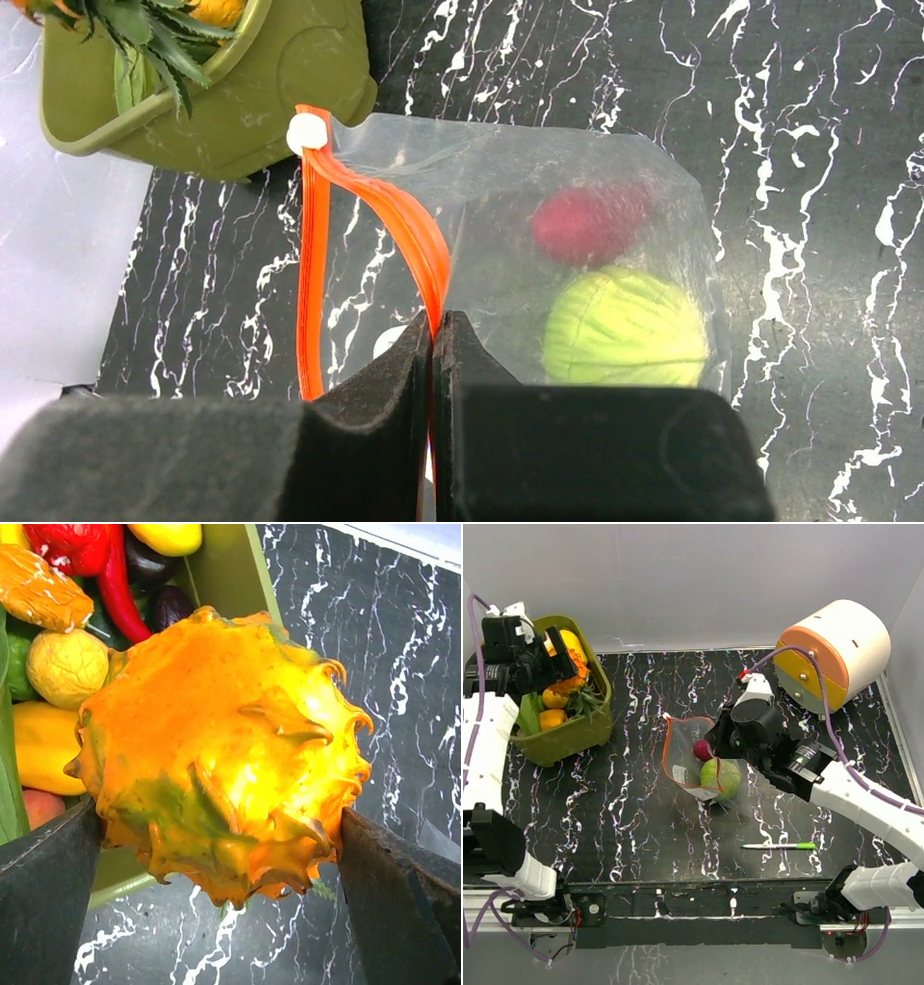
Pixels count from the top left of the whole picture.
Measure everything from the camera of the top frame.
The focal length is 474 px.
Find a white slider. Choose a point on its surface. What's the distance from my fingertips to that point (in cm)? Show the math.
Where the fingertips would meet: at (436, 320), depth ≈ 14.9 cm
White slider: at (306, 133), depth ≈ 18.2 cm
Forward = object depth - fingertip depth = 18.2 - 14.9 = 3.3 cm
Right of the fingertips ≈ -5.2 cm
Down from the fingertips ≈ -6.9 cm
Total distance = sqrt(forward^2 + right^2 + down^2) = sqrt(3.3^2 + (-5.2)^2 + (-6.9)^2) = 9.2 cm
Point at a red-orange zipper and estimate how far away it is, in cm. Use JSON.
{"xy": [381, 201], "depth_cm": 15.3}
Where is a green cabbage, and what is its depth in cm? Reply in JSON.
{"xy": [623, 327], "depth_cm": 34.0}
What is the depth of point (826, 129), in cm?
31.0
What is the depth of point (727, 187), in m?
0.33
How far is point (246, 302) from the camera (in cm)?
50.9
